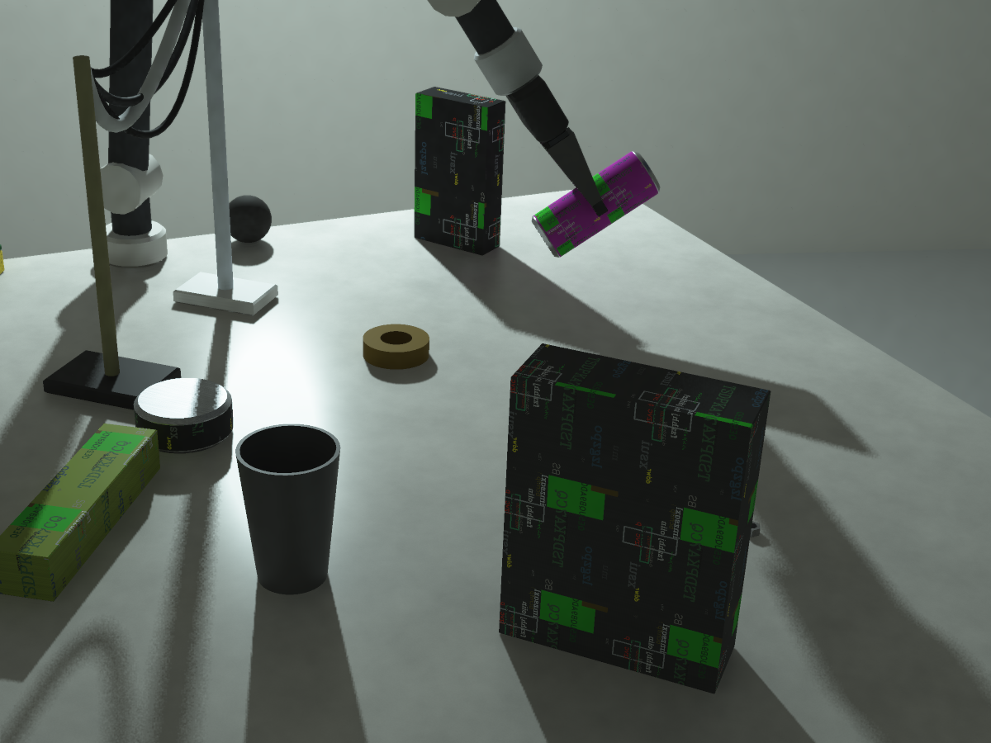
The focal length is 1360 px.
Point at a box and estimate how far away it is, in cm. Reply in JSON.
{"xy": [76, 511], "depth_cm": 102.5}
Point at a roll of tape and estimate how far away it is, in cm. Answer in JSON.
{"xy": [395, 347], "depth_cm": 134.8}
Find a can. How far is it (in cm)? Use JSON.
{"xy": [186, 414], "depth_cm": 117.5}
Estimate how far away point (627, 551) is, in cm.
90.1
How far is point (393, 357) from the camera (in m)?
1.340
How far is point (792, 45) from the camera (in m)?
3.977
